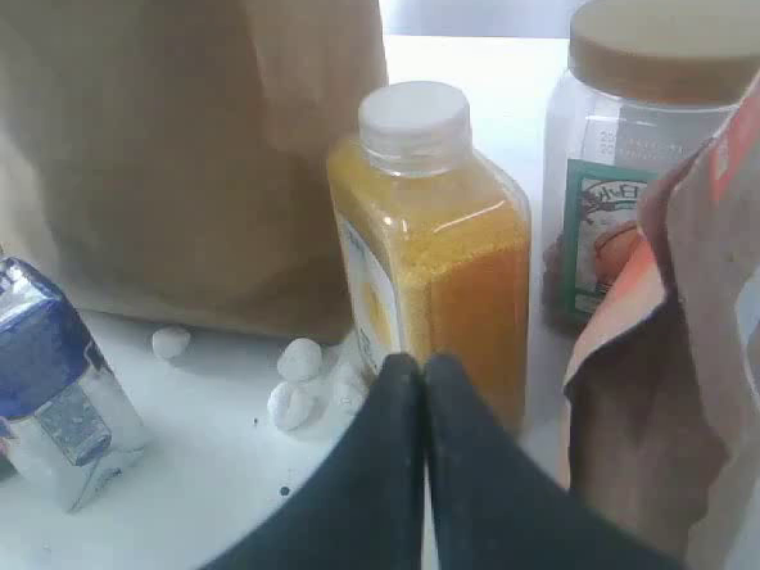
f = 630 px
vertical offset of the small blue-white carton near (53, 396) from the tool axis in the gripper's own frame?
For the arm to point straight at the small blue-white carton near (53, 396), its up/down shift in gripper coordinates is 7.4 centimetres down.

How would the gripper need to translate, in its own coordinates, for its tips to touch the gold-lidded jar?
Go 10.1 centimetres right, 2.8 centimetres up and 14.5 centimetres forward.

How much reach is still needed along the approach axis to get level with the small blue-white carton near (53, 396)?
The small blue-white carton: 11.5 centimetres.

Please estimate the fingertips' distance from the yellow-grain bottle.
I'd put it at 10.0 centimetres.

